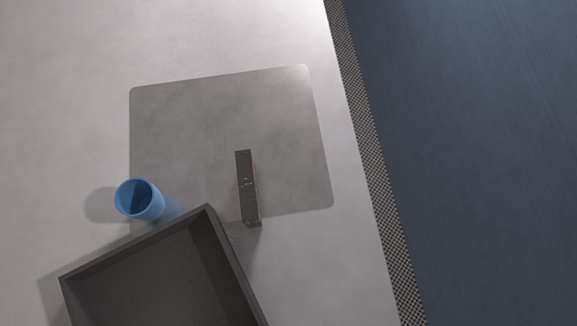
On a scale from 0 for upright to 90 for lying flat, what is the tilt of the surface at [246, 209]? 90 deg.
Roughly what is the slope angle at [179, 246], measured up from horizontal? 0 deg.
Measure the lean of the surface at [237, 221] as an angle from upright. 85 deg.
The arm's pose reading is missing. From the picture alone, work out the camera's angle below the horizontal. 71 deg.
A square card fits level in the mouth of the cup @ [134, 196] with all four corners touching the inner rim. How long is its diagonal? 5 centimeters.
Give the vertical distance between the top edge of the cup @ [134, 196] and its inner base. 6 centimeters.
